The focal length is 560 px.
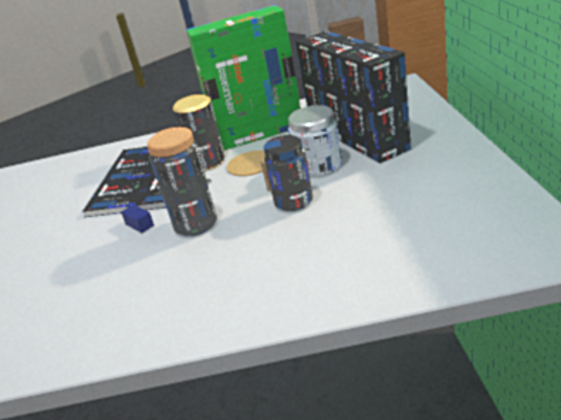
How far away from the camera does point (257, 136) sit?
104.3 cm

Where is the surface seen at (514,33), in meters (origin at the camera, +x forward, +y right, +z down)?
(0.885, 0.364, -0.277)

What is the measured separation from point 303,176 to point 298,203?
0.137 feet

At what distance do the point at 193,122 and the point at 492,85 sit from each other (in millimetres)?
532

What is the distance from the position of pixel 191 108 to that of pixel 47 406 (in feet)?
1.66

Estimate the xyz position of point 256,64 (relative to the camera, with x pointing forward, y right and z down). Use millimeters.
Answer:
(974, -43, -258)

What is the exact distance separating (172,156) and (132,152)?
1.223 feet

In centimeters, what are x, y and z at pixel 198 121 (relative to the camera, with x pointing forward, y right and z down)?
(92.8, -14.0, -15.1)

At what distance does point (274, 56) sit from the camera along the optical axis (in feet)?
3.20

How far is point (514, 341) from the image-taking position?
1192 mm

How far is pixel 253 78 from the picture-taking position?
3.232 feet

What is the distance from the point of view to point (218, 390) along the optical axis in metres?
1.58

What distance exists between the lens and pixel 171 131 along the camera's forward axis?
2.538 feet

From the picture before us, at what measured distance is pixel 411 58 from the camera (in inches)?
104.81

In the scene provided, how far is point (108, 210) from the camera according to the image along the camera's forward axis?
91.0 cm

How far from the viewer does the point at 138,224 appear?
0.83m

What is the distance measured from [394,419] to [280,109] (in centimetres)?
85.6
